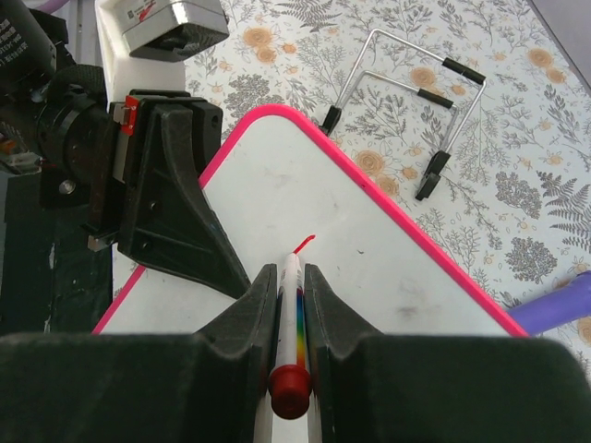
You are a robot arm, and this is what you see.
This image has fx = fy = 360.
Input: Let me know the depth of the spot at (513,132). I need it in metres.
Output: 0.51
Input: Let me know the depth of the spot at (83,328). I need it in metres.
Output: 0.39
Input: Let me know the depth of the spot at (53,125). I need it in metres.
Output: 0.22
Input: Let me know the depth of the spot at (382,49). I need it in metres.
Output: 0.57
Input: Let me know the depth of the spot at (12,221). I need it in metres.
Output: 0.44
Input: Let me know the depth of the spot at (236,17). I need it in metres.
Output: 0.59
